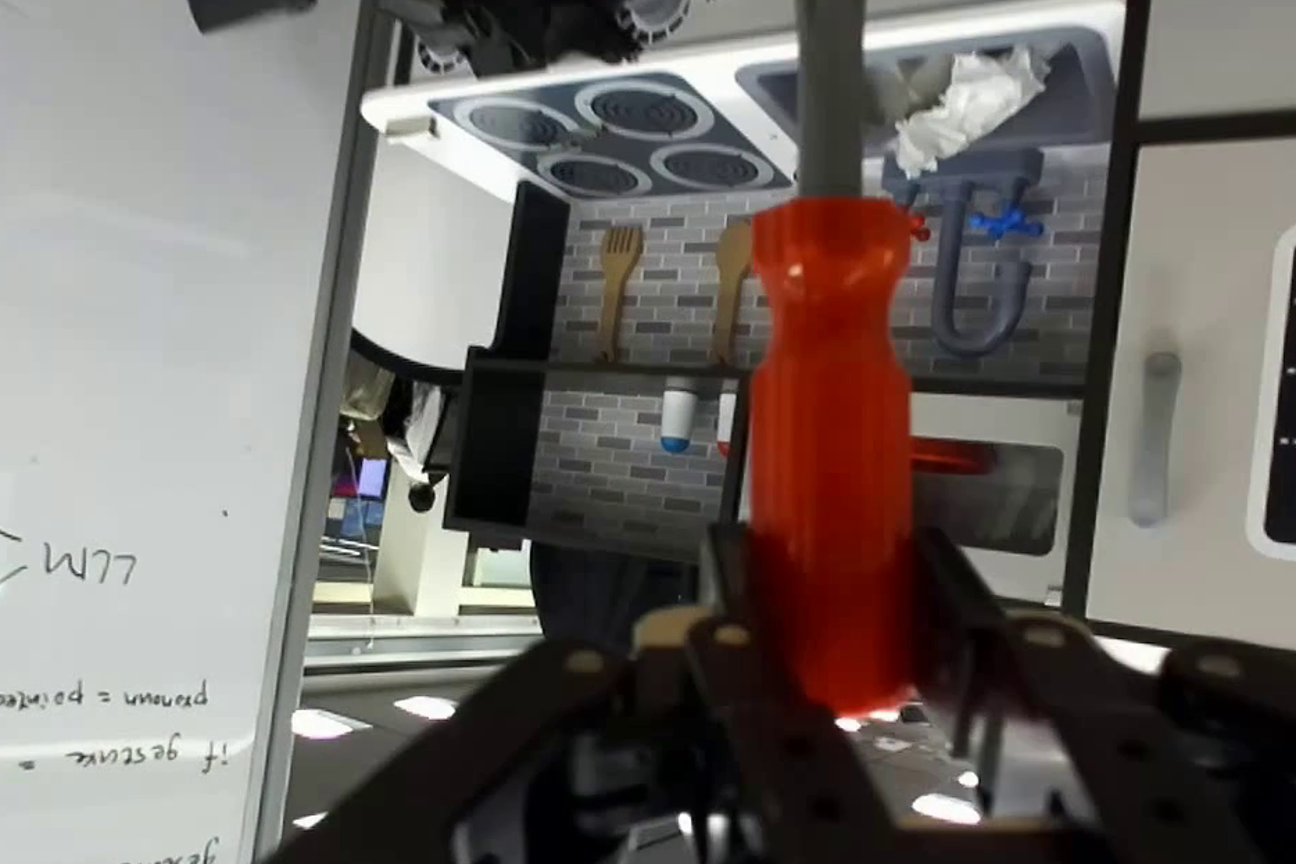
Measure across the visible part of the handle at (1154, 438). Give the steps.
Actual size ≈ 10.1 cm
Edges: (1146, 528), (1163, 352)
Size in the image = √((1163 − 1146)² + (528 − 352)²) = 177 px
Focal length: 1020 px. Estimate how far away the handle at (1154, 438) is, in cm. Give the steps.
Depth = focal length × actual size ÷ size in the image = 1020 × 10.1 ÷ 177 = 58.2 cm
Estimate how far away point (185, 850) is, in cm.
117.6
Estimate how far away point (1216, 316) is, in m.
0.578
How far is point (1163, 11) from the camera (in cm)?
60.7
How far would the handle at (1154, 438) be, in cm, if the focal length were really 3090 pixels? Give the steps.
Depth = focal length × actual size ÷ size in the image = 3090 × 10.1 ÷ 177 = 176.3 cm
